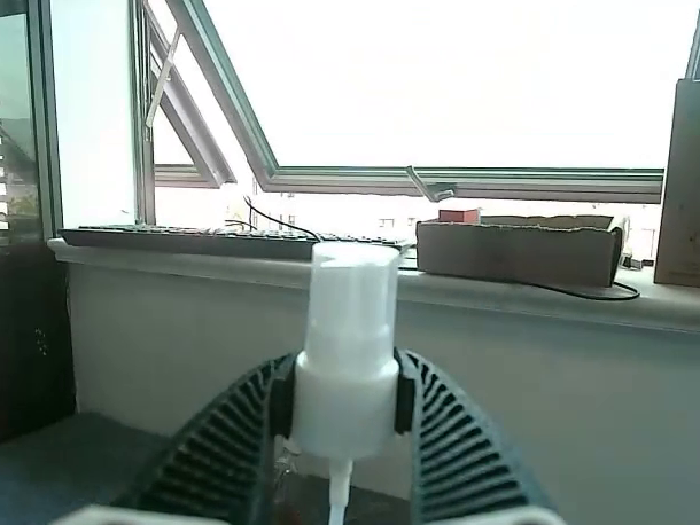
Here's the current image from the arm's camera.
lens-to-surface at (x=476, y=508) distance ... 79 mm
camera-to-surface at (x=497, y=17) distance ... 788 mm
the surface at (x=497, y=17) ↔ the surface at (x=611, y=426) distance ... 613 mm
